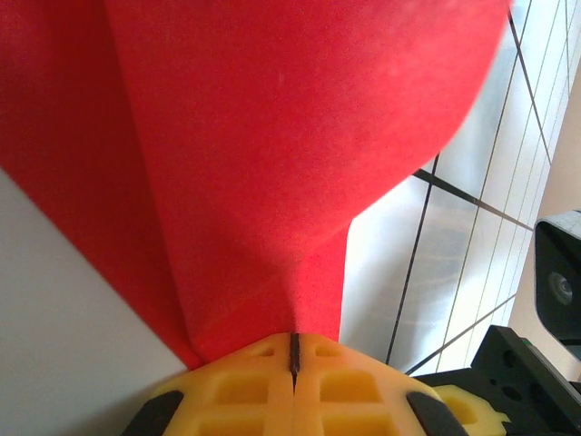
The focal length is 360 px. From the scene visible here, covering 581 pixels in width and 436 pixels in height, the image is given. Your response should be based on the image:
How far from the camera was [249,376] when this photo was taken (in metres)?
0.072

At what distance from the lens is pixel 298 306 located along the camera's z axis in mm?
94

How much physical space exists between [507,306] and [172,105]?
554 millimetres

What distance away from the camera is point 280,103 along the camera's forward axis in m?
0.071

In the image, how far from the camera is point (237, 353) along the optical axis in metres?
0.079

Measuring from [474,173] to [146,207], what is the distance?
20.1cm

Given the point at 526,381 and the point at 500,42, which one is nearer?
the point at 526,381

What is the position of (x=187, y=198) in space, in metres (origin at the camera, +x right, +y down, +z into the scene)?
(-0.018, -0.004, 0.064)

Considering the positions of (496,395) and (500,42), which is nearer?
(496,395)

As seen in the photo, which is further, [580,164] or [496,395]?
[580,164]

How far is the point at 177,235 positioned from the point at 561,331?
0.418 feet

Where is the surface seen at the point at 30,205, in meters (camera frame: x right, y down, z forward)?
(-0.034, -0.002, 0.047)

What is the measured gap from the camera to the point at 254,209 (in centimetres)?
7.4

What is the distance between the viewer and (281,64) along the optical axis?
68 millimetres

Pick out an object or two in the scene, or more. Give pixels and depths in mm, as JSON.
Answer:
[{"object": "red sheet", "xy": [272, 136], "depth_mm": 72}]

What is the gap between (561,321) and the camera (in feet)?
0.380

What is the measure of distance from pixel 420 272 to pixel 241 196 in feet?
0.421

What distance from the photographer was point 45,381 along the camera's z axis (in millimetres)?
52
